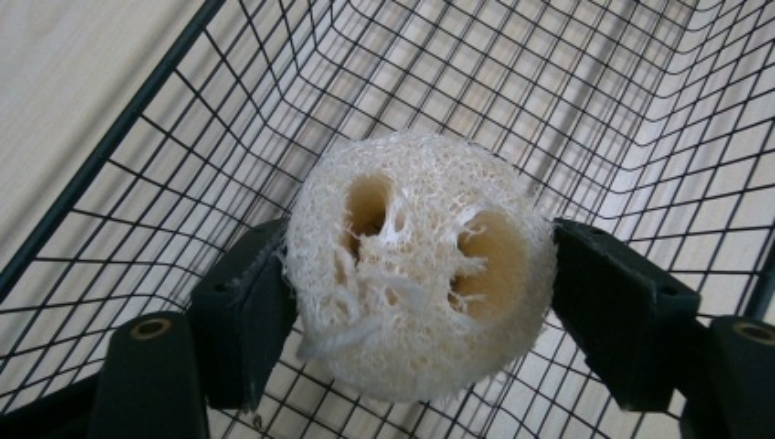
[request] how far away is the pale loofah sponge from the camera in this shot
A. 5.0 inches
B. 2.9 inches
[reply] B
[request] Does the pale loofah sponge measure less than 4 inches from side to side?
A. No
B. Yes
[reply] B
